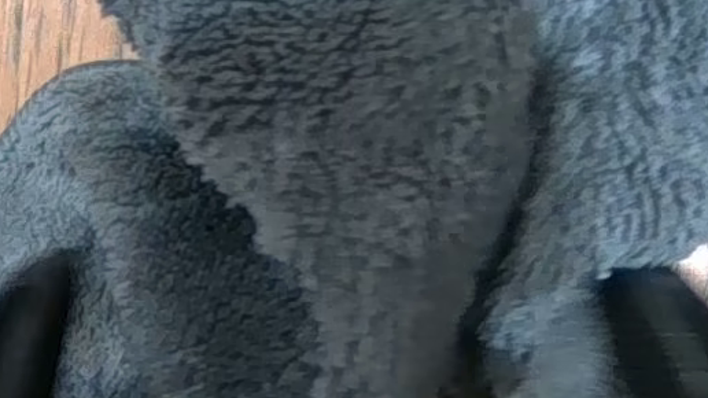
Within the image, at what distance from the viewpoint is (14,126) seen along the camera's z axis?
15.6 centimetres

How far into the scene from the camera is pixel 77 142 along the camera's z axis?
0.146 m

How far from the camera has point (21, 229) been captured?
0.153 metres

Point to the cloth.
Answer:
[347, 228]

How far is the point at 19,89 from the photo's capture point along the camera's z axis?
0.158 meters
